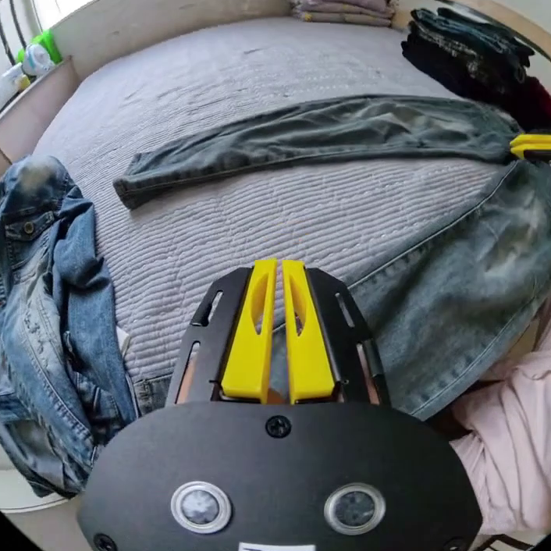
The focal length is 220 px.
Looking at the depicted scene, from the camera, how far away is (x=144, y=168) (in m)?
0.33

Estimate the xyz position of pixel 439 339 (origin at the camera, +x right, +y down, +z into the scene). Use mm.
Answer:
(193, 82, 214)

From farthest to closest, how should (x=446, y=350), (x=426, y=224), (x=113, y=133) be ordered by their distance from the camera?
(x=113, y=133) > (x=426, y=224) > (x=446, y=350)

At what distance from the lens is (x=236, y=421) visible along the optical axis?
0.167 ft

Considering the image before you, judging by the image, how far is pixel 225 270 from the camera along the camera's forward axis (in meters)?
0.26

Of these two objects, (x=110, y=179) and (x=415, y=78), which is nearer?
(x=110, y=179)

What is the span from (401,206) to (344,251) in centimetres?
12.6

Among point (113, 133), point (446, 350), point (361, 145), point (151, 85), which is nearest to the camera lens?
point (446, 350)

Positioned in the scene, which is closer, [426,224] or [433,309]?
[433,309]

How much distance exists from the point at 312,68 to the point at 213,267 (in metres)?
0.71

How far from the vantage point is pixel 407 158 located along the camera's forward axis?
31.7cm

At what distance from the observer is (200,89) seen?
1.558 ft

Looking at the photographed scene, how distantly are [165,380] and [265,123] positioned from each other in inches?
17.45

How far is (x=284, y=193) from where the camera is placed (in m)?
0.30

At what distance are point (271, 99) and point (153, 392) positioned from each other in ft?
1.98

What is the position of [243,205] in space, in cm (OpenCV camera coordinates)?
(-4.7, -9.9, 30.1)

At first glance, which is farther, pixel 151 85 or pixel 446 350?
pixel 151 85

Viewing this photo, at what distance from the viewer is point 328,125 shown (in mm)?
348

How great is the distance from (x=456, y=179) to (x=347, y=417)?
1.465 feet

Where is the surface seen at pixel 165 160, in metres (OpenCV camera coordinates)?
(-0.204, -0.206, 0.340)

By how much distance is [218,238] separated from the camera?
0.28 metres

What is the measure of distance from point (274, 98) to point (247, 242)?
40.4 centimetres

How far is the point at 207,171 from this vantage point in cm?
30.6
